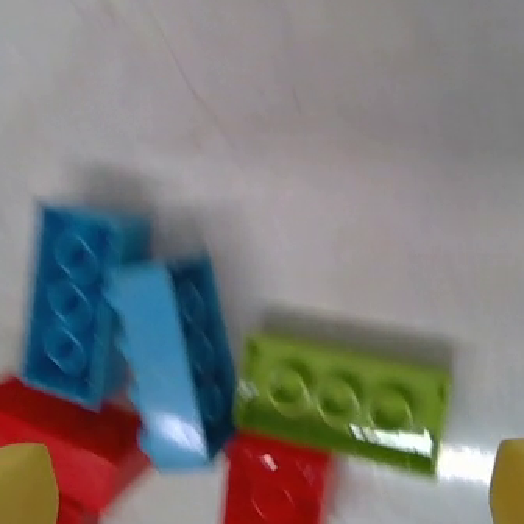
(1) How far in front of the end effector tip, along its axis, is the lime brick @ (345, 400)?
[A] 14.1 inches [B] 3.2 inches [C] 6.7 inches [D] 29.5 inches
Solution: B
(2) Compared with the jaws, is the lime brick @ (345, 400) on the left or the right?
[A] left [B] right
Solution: B
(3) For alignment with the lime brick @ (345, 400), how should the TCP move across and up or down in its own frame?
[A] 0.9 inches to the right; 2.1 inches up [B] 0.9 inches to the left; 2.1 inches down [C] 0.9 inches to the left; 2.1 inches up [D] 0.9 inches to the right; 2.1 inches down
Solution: D
